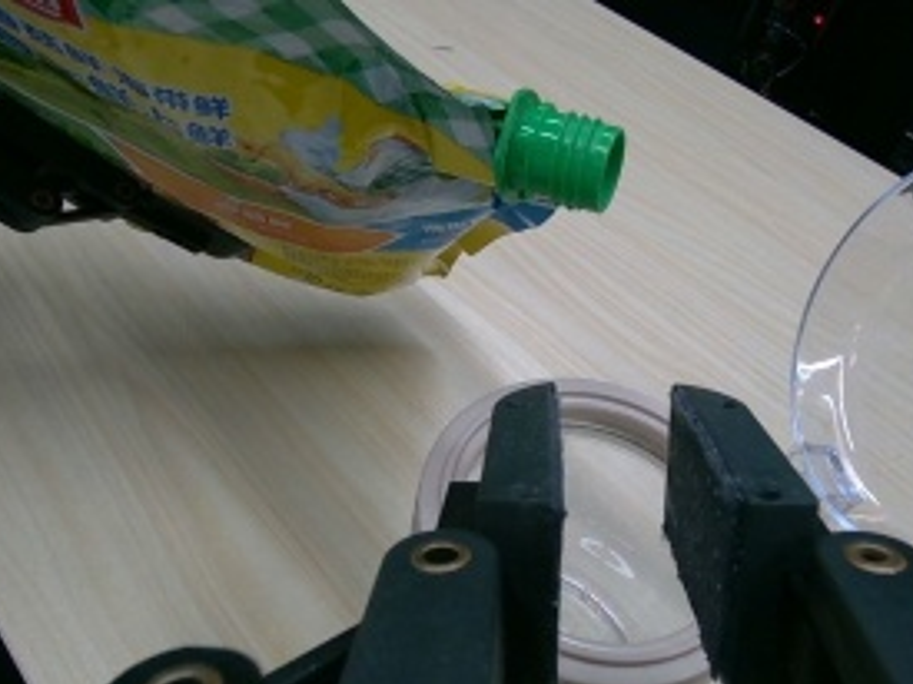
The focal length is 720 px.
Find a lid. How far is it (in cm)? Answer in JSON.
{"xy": [559, 157], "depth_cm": 12.4}
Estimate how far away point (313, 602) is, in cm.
22.8
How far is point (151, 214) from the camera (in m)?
0.222
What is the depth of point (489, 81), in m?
0.507
